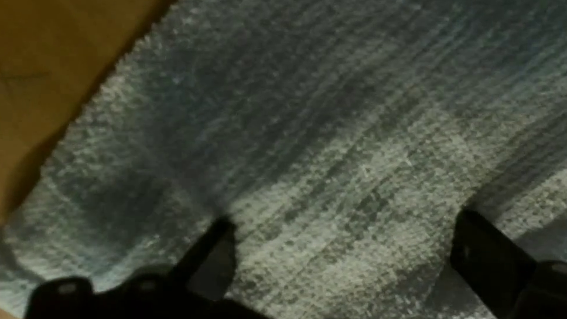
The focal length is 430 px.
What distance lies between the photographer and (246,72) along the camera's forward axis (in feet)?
0.445

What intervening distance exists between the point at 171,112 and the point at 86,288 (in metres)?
0.060

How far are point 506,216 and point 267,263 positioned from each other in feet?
0.282

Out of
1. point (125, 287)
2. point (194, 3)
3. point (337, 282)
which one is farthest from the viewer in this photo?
point (337, 282)

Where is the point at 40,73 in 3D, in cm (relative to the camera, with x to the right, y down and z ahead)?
(-7.4, -2.6, 12.8)

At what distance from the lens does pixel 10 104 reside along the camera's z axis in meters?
0.129

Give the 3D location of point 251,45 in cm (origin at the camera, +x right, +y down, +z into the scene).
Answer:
(-1.0, -3.5, 13.4)

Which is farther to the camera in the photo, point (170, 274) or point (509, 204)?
point (509, 204)

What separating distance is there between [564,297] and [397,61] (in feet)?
0.254

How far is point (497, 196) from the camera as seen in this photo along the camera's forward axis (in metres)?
0.155

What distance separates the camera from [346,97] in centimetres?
13.9

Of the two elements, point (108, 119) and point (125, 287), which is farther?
point (108, 119)

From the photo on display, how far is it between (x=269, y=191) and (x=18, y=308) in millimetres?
96

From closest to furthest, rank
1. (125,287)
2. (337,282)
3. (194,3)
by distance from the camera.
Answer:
(125,287) → (194,3) → (337,282)

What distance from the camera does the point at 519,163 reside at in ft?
0.498

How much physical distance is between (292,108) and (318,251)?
51mm

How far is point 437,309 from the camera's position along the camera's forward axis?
6.43 inches

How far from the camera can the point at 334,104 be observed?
0.139 metres

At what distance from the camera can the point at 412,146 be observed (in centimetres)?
14.6

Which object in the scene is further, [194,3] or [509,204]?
[509,204]

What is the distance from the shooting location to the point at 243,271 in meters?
0.148

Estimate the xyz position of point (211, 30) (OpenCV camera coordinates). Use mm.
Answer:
(-22, -40, 132)
